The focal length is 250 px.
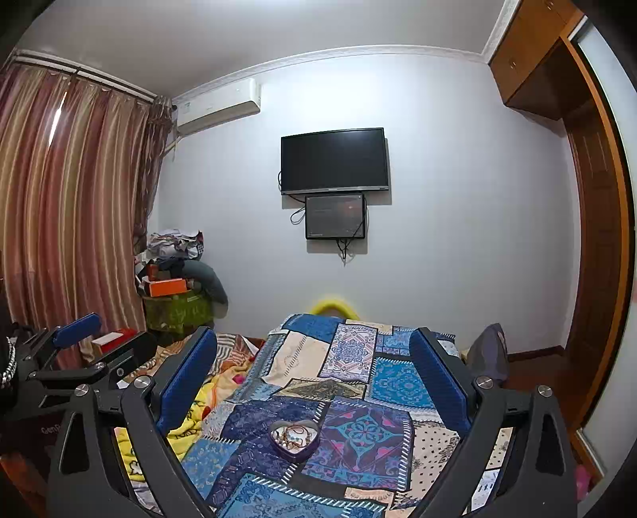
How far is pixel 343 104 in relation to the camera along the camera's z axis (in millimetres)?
1522

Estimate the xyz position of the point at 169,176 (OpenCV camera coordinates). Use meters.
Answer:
(-1.372, -0.843, 2.002)

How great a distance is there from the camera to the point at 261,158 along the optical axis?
1.734 m

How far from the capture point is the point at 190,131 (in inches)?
74.62

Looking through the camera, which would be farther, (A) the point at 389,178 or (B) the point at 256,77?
(B) the point at 256,77

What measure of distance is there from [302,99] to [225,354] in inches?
71.71

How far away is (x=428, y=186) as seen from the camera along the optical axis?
1444 millimetres

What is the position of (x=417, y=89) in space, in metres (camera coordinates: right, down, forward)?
(0.793, -1.290, 1.355)

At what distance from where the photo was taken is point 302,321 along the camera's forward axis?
39.77 inches

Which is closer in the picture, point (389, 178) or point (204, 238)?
point (389, 178)

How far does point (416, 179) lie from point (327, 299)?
40.61 inches

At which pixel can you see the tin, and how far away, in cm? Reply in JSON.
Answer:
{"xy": [294, 438], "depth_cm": 39.1}

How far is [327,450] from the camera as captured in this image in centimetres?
38.2

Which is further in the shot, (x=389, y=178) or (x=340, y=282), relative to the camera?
(x=340, y=282)

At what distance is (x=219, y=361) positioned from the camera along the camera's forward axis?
3.493 ft

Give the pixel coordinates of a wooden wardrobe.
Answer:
[589,238]

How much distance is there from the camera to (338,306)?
1.686 m

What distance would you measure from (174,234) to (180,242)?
12.3 centimetres

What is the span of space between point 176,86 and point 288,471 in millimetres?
2772
